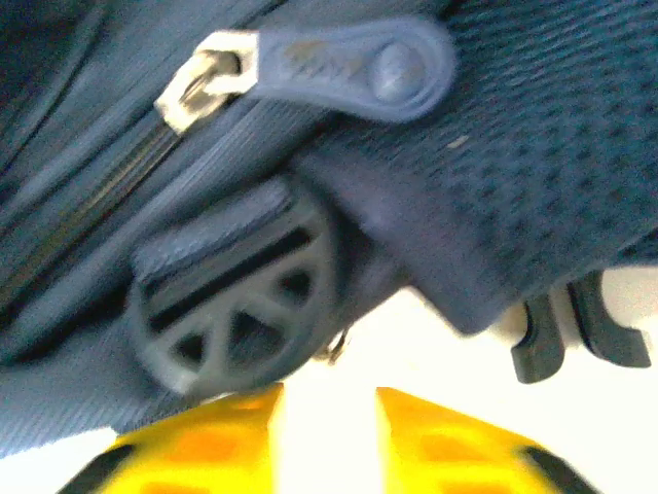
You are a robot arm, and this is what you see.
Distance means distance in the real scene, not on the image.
**Question:** Let me check the distance from point (152, 448) to point (650, 391).
**Answer:** 10.7 centimeters

**Question:** How far apart, point to point, are point (502, 341) and point (590, 361)?
**Answer:** 2.0 centimeters

**Question:** What's the range from the camera to point (650, 391)?
**Answer:** 9.4 centimeters

**Question:** Point (470, 474) — depth?
**Answer:** 5.8 centimeters

**Question:** does point (415, 329) exceed 6 centimeters in distance from the camera
**Answer:** yes

**Question:** How far into the scene is point (462, 401), counting from the camera?
**Answer:** 10.4 centimeters

